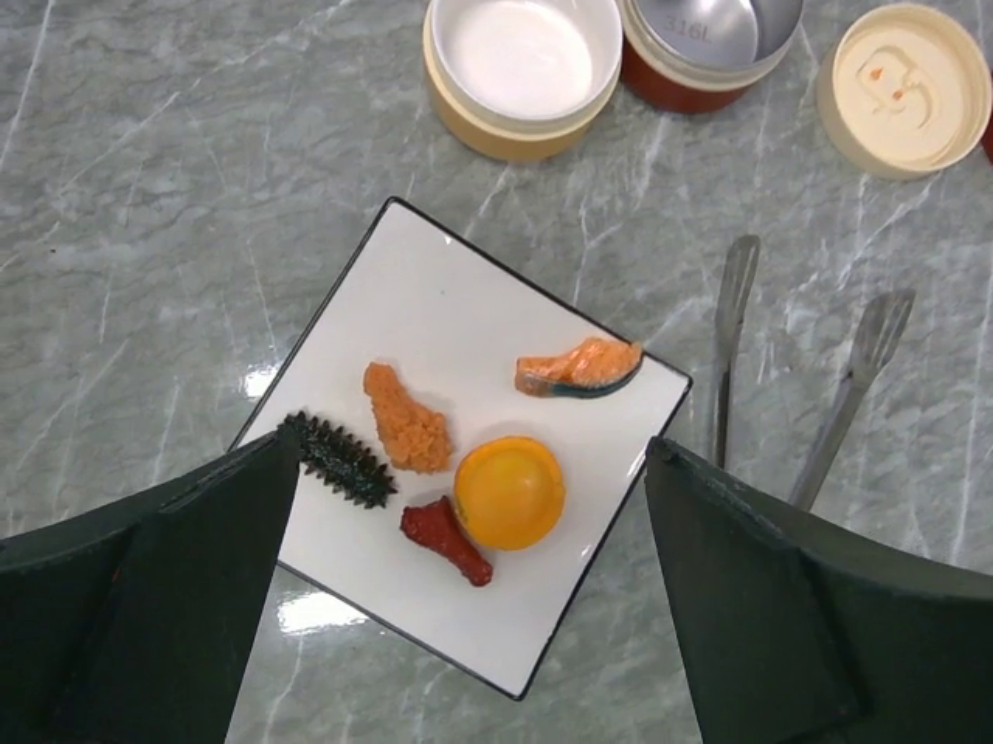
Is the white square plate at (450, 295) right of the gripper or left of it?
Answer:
left
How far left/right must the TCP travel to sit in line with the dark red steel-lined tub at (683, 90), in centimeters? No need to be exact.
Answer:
right by 12 cm
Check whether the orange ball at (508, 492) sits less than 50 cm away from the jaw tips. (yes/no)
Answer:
yes
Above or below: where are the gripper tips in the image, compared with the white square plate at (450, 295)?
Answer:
below
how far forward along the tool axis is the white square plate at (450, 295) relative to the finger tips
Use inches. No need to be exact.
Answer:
7 in
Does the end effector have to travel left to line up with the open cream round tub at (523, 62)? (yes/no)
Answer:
no
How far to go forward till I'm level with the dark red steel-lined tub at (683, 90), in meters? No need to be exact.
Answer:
0.29 m
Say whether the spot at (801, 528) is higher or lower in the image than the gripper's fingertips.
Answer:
lower
